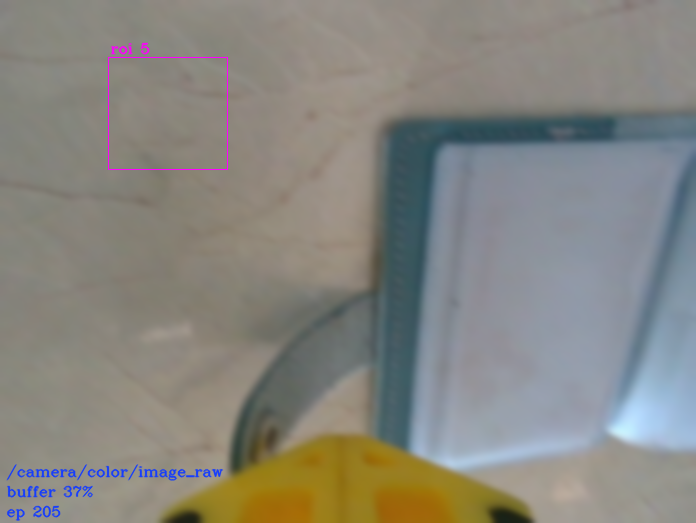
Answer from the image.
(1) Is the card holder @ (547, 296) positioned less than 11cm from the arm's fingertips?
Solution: Yes
